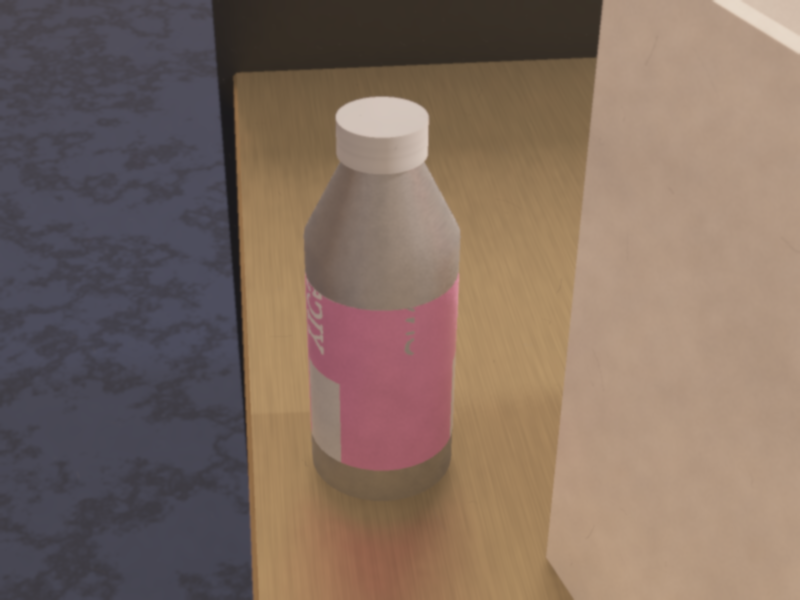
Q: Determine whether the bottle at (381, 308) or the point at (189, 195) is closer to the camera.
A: The bottle at (381, 308).
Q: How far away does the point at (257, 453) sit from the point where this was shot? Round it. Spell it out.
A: Forty-nine centimetres.
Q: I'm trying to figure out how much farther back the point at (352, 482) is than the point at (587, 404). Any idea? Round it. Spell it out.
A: Eight centimetres.
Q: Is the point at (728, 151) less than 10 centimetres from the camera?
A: No.
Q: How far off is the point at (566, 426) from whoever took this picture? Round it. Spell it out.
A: Forty-one centimetres.
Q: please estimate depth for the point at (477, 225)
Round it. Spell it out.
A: Sixty-three centimetres.
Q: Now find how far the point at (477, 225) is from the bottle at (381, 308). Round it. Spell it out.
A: Twenty-two centimetres.
